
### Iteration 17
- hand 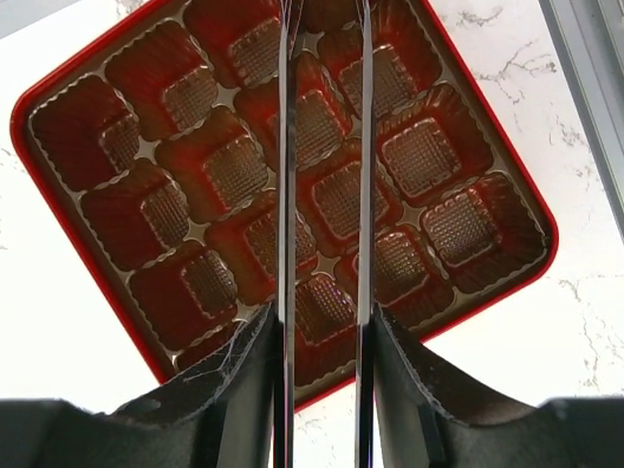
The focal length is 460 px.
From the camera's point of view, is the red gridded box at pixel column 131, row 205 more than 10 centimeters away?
yes
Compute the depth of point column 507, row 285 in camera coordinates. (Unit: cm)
18.9
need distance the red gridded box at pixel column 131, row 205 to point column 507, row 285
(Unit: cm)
18.8

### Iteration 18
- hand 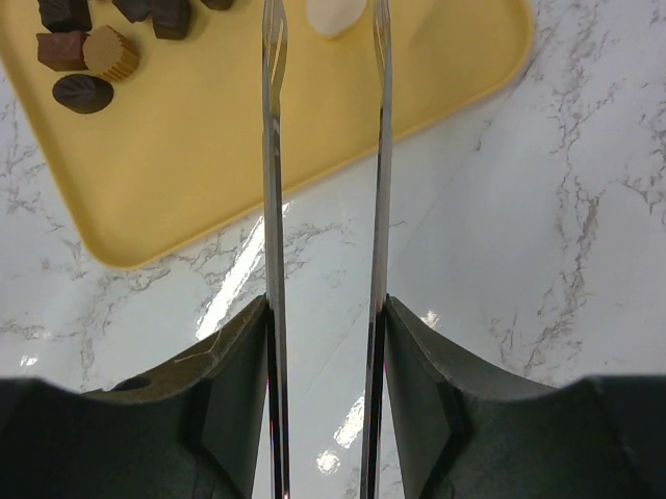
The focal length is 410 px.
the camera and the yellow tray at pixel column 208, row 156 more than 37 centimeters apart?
no
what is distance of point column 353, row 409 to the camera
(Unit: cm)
26.2
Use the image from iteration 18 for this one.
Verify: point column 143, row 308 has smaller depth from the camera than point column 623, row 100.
no
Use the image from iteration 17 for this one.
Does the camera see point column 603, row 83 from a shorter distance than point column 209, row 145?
no
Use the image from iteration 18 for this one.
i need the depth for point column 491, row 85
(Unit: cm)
23.1
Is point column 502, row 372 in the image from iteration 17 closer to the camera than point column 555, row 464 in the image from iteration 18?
no
